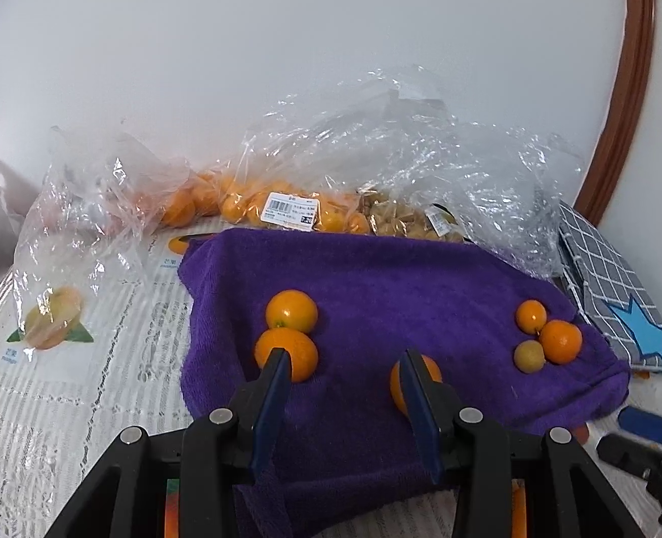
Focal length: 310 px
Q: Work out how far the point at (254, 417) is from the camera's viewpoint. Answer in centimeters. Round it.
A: 7cm
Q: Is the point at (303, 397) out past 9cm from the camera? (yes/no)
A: yes
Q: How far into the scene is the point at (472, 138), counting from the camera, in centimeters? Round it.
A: 32cm
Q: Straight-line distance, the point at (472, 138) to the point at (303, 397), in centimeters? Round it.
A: 33cm
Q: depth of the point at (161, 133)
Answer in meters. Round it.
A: 0.34m
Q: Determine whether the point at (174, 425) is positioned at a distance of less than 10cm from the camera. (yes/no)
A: no
